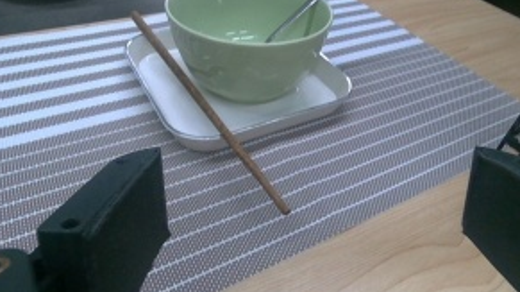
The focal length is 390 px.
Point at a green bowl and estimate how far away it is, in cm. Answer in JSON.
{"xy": [227, 8], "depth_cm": 32.7}
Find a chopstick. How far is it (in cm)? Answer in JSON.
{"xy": [195, 94], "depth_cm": 26.9}
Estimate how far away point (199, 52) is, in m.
0.256
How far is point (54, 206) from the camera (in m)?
0.221
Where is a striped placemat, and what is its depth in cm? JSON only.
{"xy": [24, 106], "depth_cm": 28.0}
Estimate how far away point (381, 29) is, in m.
0.427
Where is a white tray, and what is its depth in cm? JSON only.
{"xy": [252, 120], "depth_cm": 28.9}
